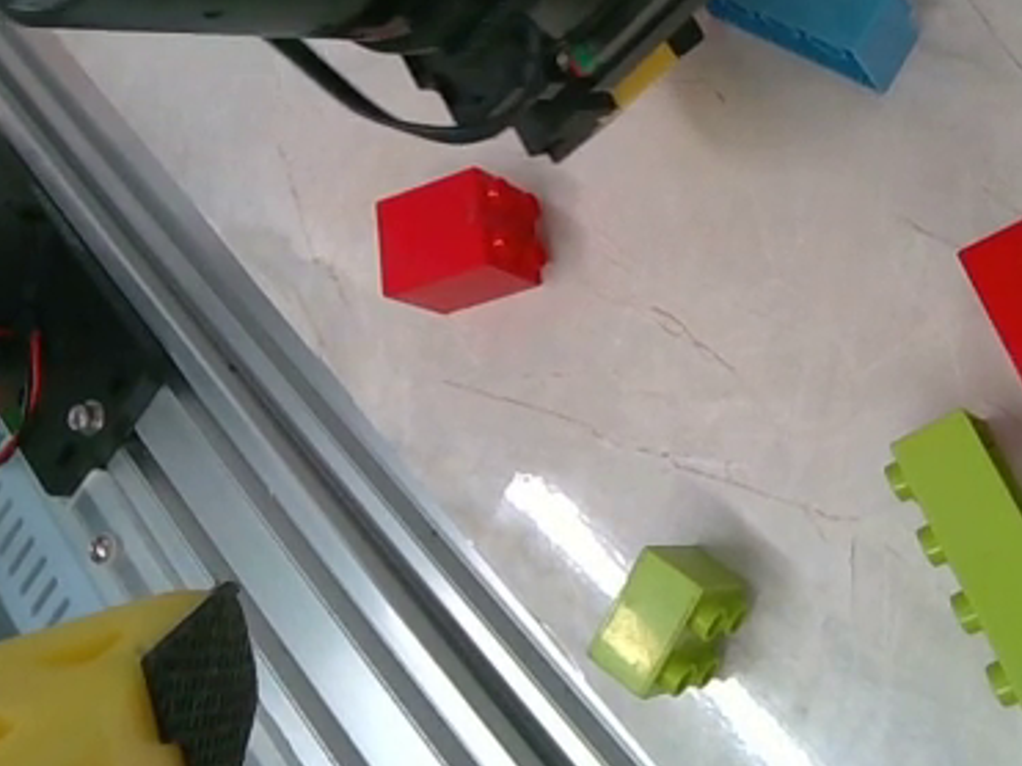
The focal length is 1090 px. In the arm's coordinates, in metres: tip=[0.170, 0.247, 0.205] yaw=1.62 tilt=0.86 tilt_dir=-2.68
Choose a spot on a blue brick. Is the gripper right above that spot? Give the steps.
Blue brick: pixel (805, 4)
Where the gripper would land: (956, 603)
Gap right in the image ≈ -0.025 m
Gap up in the image ≈ 0.151 m
Image right, in the arm's axes = (cos(yaw), sin(yaw)) = (cos(1.62), sin(1.62)) = (-0.049, 0.999)
Image up, in the arm's axes = (-sin(yaw), cos(yaw)) = (-0.999, -0.049)
Move = gap right × image right + gap up × image up = -0.025 × (-0.049, 0.999) + 0.151 × (-0.999, -0.049) = (-0.150, -0.032) m
Goal = tip + move = (0.170, 0.247) + (-0.150, -0.032) = (0.020, 0.215) m
Length of the move = √((-0.150)² + (-0.032)²) = 0.153 m
Lined up (within 0.02 m)? 0.153 ≥ 0.02, so no
